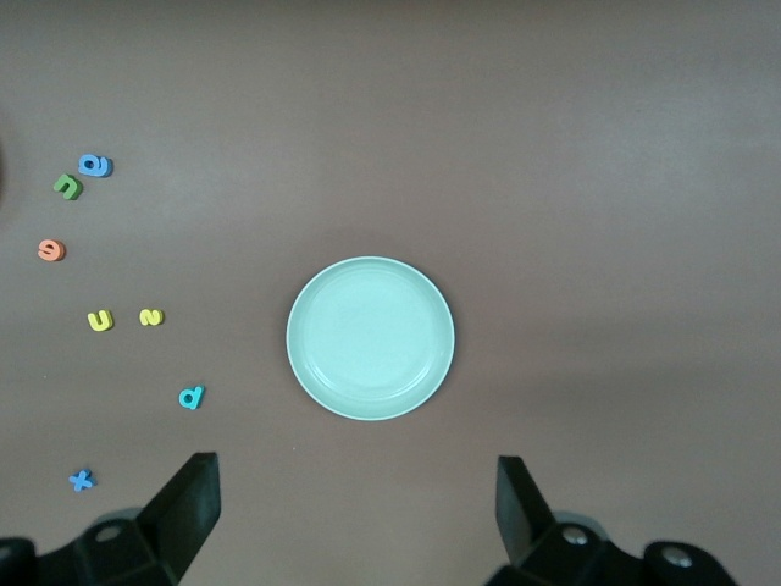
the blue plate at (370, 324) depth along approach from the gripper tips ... 16.2 in
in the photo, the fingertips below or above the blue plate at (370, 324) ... below
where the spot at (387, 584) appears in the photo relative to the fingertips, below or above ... below
